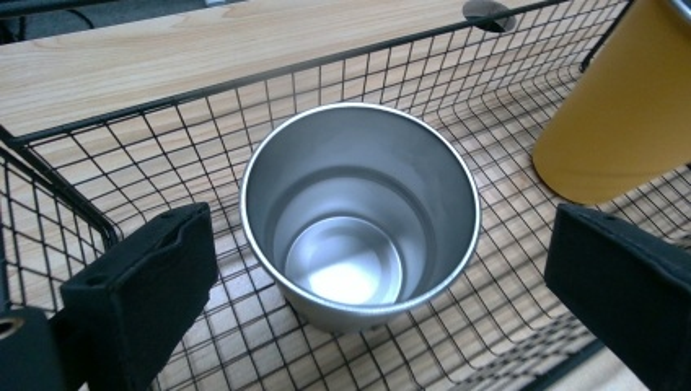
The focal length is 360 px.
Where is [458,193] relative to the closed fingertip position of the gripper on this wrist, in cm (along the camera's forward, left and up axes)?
(1.6, -3.2, 0.8)

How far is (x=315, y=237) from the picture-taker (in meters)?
0.177

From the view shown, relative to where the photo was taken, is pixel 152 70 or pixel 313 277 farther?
pixel 152 70

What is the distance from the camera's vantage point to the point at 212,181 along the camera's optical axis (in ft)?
0.682

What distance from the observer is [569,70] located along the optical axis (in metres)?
0.288

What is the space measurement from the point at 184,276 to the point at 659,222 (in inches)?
10.90

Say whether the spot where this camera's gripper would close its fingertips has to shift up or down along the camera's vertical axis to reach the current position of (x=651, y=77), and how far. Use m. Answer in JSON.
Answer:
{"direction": "up", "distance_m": 0.058}

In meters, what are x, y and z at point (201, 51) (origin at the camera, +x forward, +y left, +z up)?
(0.262, 0.107, 0.108)

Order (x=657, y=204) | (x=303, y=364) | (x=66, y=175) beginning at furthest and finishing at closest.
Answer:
1. (x=657, y=204)
2. (x=66, y=175)
3. (x=303, y=364)

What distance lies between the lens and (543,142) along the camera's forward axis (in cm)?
22.0

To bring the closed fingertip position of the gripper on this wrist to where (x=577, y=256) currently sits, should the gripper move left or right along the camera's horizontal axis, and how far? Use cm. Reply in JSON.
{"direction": "right", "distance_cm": 4.2}

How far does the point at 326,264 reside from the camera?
0.569 feet

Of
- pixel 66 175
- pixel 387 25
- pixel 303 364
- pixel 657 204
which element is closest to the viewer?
pixel 303 364

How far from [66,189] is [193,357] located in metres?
0.092

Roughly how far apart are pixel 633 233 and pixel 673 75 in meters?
0.118

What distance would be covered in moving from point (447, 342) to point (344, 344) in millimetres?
51

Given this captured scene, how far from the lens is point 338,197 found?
0.171 metres

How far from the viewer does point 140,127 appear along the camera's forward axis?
8.86 inches

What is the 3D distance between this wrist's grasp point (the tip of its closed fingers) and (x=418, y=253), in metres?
0.052

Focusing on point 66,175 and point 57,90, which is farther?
point 57,90

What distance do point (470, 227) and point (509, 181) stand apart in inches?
5.08

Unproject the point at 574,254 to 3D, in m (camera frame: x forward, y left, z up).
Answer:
(0.079, -0.052, -0.013)

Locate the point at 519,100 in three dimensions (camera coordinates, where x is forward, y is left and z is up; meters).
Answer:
(0.265, -0.130, 0.072)

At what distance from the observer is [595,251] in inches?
2.88

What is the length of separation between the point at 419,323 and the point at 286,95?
170 millimetres

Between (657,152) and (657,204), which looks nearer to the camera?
(657,152)

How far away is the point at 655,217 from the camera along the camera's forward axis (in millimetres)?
225
